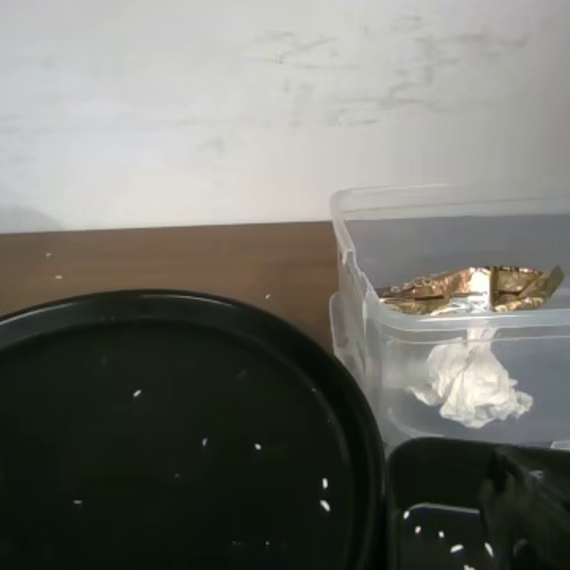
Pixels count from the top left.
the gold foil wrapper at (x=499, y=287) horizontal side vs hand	Right.
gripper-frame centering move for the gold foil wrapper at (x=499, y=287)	Right by 20.5 cm, down by 9.6 cm.
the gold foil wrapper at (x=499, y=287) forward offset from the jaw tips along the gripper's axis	29.0 cm.
